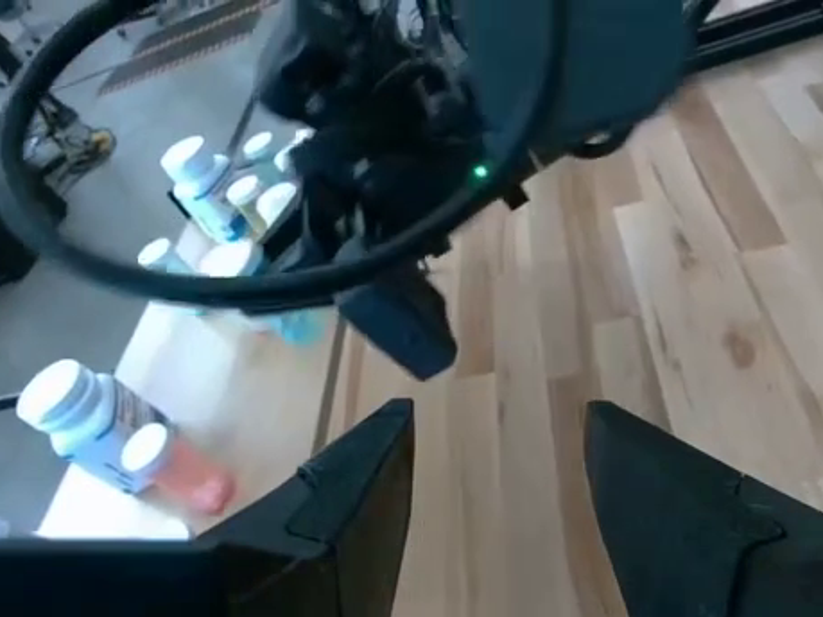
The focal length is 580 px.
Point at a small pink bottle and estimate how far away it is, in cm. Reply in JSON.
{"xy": [164, 458], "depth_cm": 29.2}
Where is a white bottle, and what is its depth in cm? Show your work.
Pixel: (77, 404)
Edge pixels: (72, 461), (117, 381)
Apparent size = √((117 − 72)² + (461 − 381)²) = 92 px
True size ≈ 4.9 cm
Distance from the camera = focal length × true size ÷ apparent size = 580 × 4.9 ÷ 92 = 30.9 cm
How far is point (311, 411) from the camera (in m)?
0.354
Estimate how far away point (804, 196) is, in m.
0.520
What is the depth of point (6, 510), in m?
1.811
